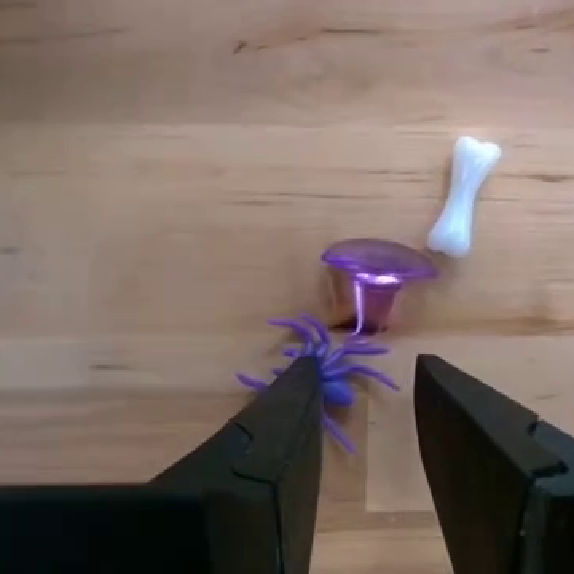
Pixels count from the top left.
### If the tiny purple trinket at <378, 263> is going to bump into the smooth whitish bone at <479, 153> by moving sideways, it has to move which way in the picture, right or left?
right

### If the smooth whitish bone at <479, 153> slides right in the image, does the sideways gap between it and the tiny purple trinket at <378, 263> get smaller?
no

### Going from the bottom of the image toward the top, which do you get to later: the smooth whitish bone at <479, 153> or the purple spider at <337, 389>?
the smooth whitish bone

